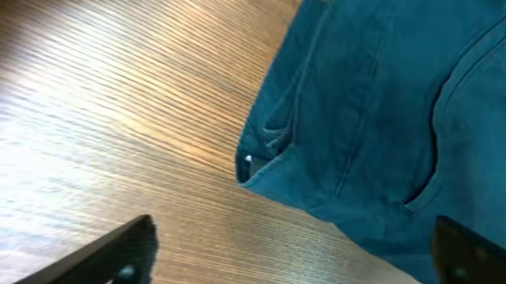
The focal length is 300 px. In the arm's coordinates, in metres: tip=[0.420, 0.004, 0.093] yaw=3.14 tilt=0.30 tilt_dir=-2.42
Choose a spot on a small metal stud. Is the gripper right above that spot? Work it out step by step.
Small metal stud: pixel (248, 159)
Where the gripper would land: (260, 140)
Offset right in the picture ≈ -0.007 m
Offset up in the picture ≈ -0.013 m
Picture right, in the arm's axes = (cos(yaw), sin(yaw)) = (cos(3.14), sin(3.14)) = (-1.000, 0.002)
Picture up, in the arm's axes = (-sin(yaw), cos(yaw)) = (-0.002, -1.000)
Move = offset right × picture right + offset up × picture up = -0.007 × (-1.000, 0.002) + (-0.013) × (-0.002, -1.000) = (0.007, 0.013) m
New position = tip + move = (0.420, 0.004) + (0.007, 0.013) = (0.427, 0.017) m
Length of the move = √(0.007² + 0.013²) = 0.015 m
Lined up (within 0.02 m)? 0.015 < 0.02, so yes
